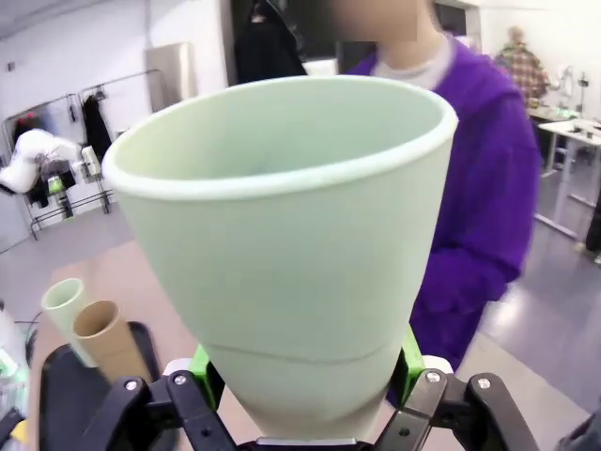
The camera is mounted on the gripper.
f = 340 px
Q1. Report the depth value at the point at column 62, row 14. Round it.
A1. About 256cm.

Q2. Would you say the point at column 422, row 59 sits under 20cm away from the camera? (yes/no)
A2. No.

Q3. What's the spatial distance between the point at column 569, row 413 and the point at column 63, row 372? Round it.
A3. About 184cm.

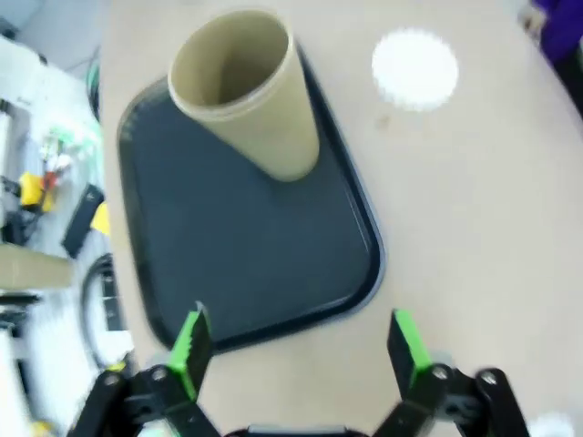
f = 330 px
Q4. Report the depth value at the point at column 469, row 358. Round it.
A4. About 27cm.

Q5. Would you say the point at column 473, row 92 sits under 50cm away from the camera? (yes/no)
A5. Yes.

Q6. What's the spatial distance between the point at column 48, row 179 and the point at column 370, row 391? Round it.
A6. About 73cm.

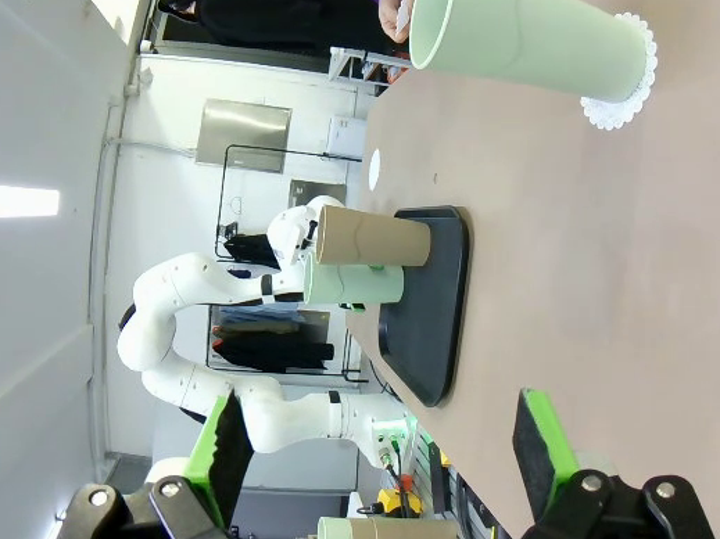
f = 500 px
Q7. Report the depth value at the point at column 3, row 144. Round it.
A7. About 228cm.

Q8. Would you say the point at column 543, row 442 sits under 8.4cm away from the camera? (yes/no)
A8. No.

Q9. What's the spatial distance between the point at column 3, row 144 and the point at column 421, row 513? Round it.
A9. About 278cm.

